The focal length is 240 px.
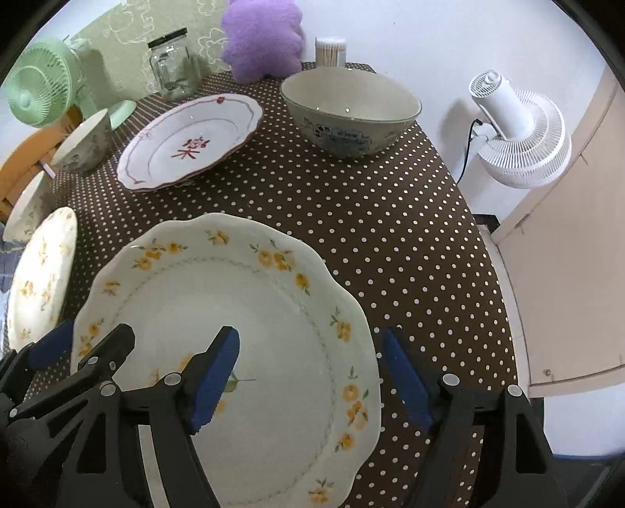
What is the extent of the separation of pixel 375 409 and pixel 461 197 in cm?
21.4

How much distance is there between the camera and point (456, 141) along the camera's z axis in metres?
0.58

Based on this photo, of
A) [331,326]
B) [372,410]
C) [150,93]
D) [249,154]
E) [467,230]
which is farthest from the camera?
[150,93]

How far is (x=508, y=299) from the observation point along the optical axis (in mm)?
888

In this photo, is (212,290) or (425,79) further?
(425,79)

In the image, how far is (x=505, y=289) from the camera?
91.1cm

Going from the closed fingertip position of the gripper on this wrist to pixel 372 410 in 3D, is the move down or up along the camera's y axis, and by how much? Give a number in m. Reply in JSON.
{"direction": "down", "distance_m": 0.032}

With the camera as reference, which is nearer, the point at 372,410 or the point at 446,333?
the point at 372,410

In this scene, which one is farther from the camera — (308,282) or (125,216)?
(125,216)

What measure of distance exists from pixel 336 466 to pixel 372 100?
30.1 centimetres

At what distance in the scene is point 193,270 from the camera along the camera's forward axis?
152mm

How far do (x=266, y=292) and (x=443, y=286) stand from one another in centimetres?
13.0

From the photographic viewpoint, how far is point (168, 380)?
67 millimetres

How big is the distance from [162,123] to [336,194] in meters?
0.25

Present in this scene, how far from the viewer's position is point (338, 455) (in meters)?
0.10

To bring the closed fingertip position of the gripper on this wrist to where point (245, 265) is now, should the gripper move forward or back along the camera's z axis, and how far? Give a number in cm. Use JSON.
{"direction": "forward", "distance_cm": 2.1}

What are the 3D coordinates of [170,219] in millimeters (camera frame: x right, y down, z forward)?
(-128, -44, 191)

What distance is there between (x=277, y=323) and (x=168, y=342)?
80 mm

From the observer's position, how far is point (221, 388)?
84mm

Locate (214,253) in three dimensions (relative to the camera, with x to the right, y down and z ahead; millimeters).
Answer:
(-64, -10, 152)

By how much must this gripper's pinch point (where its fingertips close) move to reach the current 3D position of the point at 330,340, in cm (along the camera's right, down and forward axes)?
(1.0, 0.4, 0.2)

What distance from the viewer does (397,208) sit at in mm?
194

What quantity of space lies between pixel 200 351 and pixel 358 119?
187mm

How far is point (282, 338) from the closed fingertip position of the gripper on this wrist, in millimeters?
20

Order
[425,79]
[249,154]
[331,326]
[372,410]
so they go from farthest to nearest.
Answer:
[425,79] → [249,154] → [331,326] → [372,410]

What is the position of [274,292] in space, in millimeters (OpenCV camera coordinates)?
(-22, 15, 144)

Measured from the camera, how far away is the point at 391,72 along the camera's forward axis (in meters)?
0.40
